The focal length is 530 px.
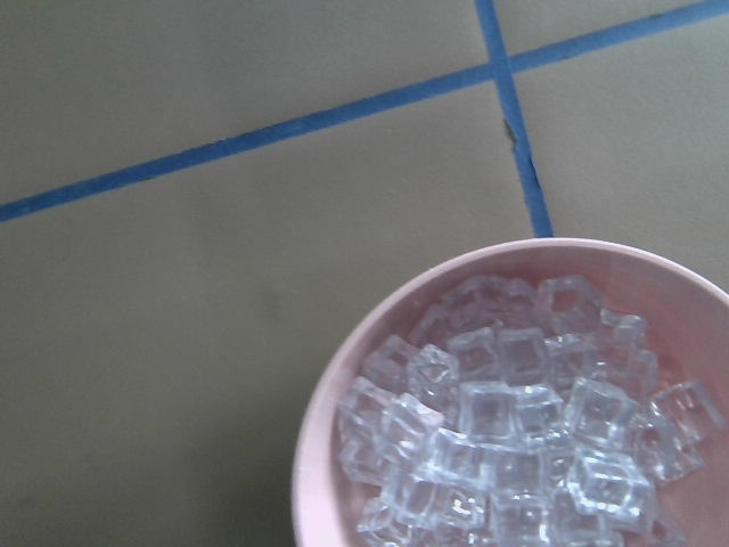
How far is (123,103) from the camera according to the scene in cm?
31.2

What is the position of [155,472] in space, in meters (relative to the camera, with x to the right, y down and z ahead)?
(-0.125, 0.119, 0.312)

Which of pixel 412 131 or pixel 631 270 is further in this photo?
pixel 412 131

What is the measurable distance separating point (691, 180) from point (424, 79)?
6.28 inches

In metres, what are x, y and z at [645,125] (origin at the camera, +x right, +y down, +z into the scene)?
(0.156, -0.081, 0.294)

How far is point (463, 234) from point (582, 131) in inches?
3.45

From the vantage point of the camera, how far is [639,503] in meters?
0.224

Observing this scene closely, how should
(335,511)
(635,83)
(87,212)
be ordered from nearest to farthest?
(335,511) < (635,83) < (87,212)

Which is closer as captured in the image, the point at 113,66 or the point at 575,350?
the point at 575,350

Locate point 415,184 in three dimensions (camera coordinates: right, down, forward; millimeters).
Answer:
(28, -50, 302)

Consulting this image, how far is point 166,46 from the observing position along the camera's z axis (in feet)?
1.019

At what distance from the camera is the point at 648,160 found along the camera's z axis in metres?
0.293

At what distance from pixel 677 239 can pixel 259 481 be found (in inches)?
10.82

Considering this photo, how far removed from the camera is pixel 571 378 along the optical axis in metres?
0.243

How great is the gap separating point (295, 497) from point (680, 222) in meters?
0.249

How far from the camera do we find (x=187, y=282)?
311 mm

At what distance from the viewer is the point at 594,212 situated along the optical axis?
295mm

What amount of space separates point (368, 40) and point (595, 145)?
14.2 cm

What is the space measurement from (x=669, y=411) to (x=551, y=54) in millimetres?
198

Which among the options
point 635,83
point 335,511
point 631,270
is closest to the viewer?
point 631,270

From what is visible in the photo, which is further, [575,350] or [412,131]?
[412,131]

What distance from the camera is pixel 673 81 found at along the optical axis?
0.959ft

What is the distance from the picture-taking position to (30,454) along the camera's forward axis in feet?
1.042
